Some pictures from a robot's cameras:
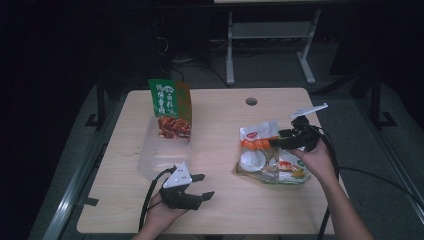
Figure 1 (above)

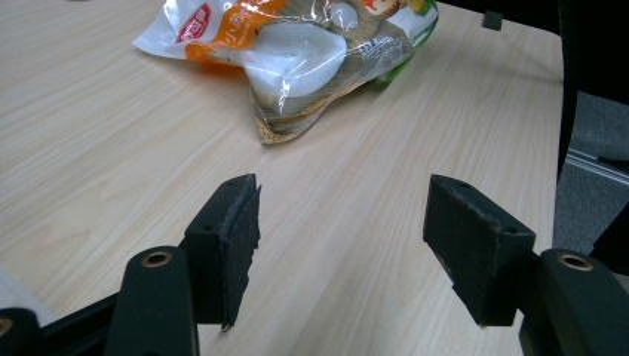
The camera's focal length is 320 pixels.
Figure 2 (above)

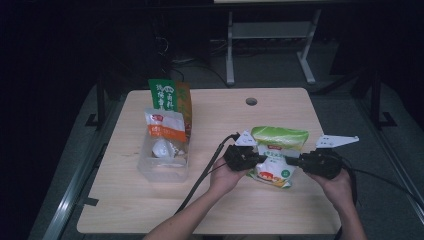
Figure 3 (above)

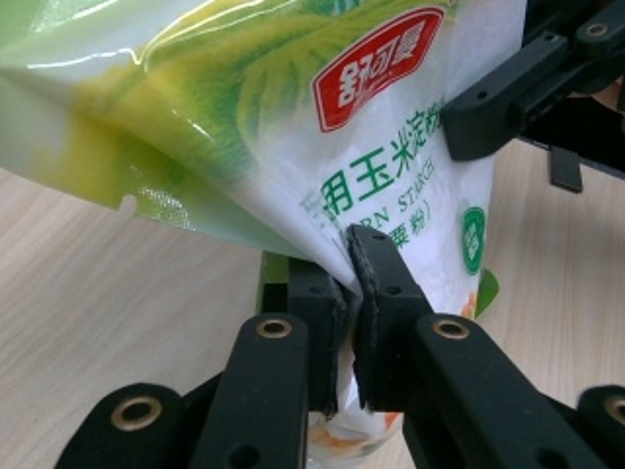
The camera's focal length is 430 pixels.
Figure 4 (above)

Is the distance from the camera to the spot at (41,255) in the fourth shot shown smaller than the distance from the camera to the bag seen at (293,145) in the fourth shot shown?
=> no
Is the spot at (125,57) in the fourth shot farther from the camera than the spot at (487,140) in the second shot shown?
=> no
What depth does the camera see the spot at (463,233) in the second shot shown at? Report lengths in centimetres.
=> 8.3 centimeters
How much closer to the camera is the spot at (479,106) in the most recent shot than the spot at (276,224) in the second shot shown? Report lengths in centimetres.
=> 8.4 centimeters
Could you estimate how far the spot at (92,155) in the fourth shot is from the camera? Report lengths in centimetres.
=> 6.8 centimeters
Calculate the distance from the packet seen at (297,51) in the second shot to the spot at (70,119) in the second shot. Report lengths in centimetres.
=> 17.7 centimeters
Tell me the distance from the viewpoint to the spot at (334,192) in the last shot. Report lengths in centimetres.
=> 9.3 centimeters
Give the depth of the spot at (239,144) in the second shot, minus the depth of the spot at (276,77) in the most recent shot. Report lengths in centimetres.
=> 15.7 centimeters
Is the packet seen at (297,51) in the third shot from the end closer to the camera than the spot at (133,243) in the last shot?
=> no
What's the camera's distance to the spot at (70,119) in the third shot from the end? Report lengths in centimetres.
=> 23.8 centimeters
